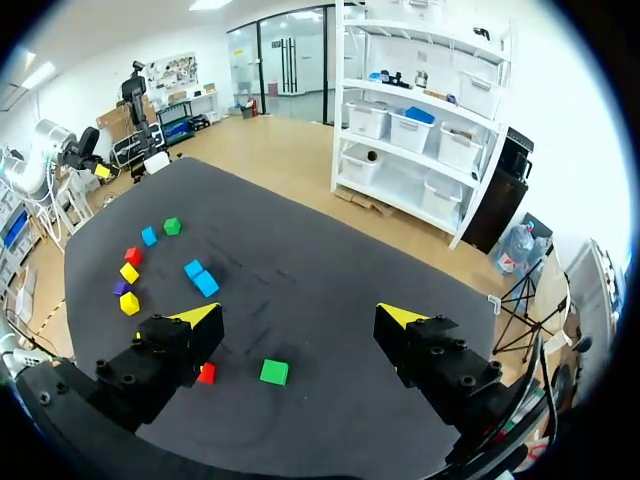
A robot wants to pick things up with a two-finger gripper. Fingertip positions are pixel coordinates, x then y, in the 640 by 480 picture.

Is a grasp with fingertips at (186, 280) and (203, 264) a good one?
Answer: Yes

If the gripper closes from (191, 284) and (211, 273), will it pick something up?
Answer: Yes

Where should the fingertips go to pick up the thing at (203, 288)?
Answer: [[192, 289], [213, 272]]

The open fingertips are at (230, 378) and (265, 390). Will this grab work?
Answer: No

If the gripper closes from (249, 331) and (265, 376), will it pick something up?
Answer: No

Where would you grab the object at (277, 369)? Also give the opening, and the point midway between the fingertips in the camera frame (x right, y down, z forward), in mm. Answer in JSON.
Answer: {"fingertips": [[258, 369], [296, 378]], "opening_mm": 54, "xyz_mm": [-41, 194, 241]}

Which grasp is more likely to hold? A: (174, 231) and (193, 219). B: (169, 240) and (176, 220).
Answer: B

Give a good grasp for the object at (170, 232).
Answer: [[164, 235], [183, 223]]

